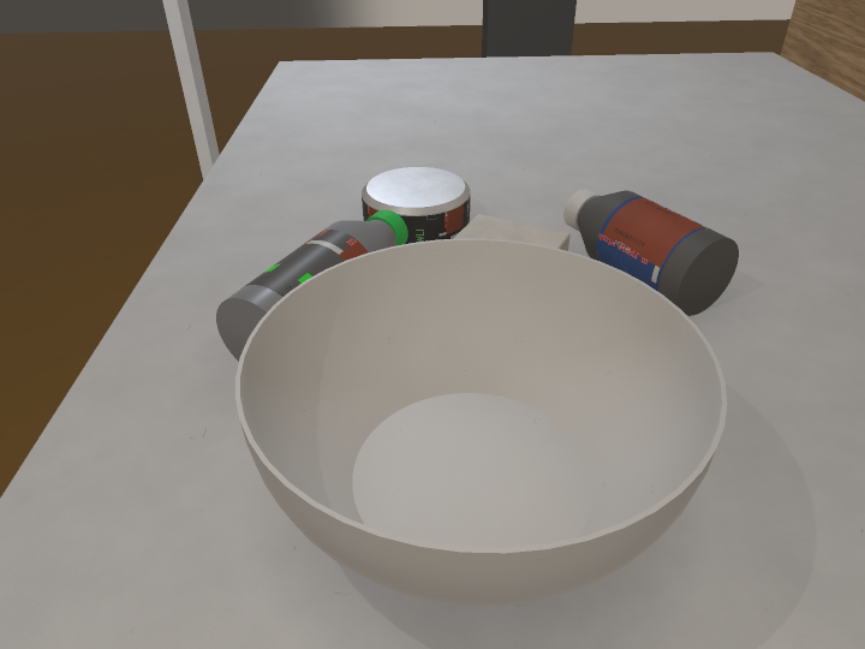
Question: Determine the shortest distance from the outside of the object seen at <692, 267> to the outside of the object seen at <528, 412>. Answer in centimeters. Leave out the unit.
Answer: 9.3

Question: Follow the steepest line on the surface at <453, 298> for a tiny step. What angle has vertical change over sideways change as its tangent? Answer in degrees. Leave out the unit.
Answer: 68

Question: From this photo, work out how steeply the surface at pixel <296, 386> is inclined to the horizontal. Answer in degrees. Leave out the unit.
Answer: 65

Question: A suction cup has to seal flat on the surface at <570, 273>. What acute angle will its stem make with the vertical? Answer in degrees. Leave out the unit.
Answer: 86

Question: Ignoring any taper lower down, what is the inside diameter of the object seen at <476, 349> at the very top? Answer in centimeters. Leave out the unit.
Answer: 18.7

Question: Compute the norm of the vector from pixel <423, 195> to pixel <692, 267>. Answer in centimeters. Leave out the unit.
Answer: 20.2

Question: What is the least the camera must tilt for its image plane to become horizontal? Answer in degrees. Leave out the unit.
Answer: 54

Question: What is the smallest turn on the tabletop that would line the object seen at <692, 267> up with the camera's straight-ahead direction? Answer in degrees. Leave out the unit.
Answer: 31

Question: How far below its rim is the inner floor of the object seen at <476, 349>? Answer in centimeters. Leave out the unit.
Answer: 7.3

